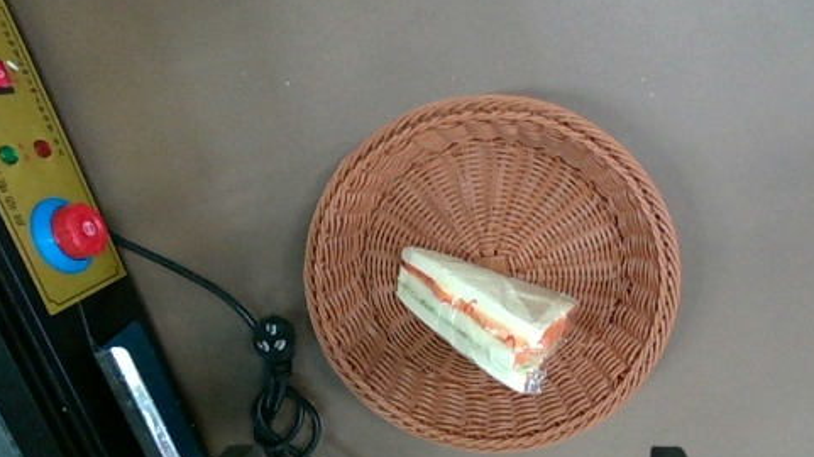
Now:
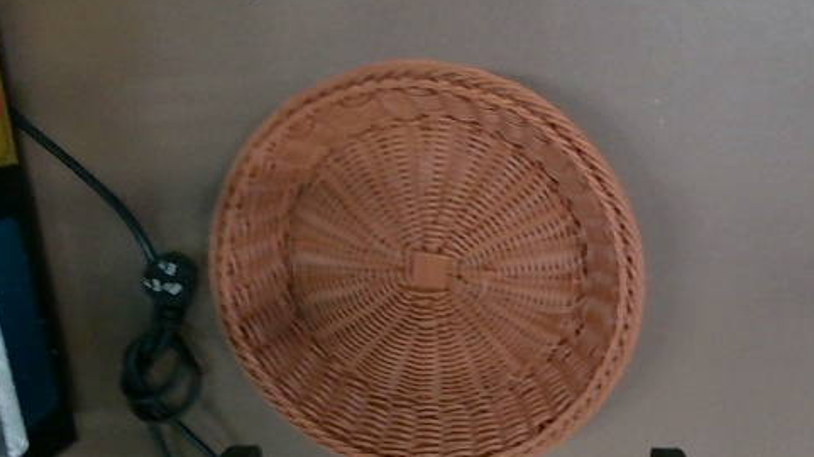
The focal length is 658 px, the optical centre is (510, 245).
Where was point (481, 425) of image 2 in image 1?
[568, 391]
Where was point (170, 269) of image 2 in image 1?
[272, 330]
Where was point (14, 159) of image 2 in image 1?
[123, 273]
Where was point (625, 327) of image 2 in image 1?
[668, 274]
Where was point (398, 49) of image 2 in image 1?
[417, 95]
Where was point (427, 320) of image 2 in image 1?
hidden
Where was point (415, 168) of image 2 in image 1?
[457, 189]
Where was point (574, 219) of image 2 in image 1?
[601, 196]
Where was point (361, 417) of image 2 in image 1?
[465, 411]
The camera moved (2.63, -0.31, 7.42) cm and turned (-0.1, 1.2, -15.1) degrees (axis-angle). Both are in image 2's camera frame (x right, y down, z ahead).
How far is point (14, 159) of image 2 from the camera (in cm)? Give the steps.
Same point in image 1: (123, 273)
Lens distortion: small
Without the rotation = (123, 273) rotated by (0.1, -1.2, 15.1) degrees = (111, 167)
Shift in x = 111 - 14 = 97 px
Pixels from centre = 111 - 510 = -399 px
Depth = (focal length · move right - pixels from centre · move ahead) / shift = (658 · 2.63 - (-399) · 7.42) / 97 = (1730.54 - (-2960.58)) / 97 = 4691.12 / 97 = 48.4 cm
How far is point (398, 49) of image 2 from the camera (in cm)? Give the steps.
Same point in image 1: (417, 95)
Lens distortion: small
Without the rotation = (417, 95) rotated by (0.1, -1.2, 15.1) degrees = (446, 73)
Shift in x = 446 - 398 = 48 px
Pixels from centre = 446 - 510 = -64 px
Depth = (focal length · move right - pixels from centre · move ahead) / shift = (658 · 2.63 - (-64) · 7.42) / 48 = (1730.54 - (-474.88)) / 48 = 2205.42 / 48 = 45.9 cm
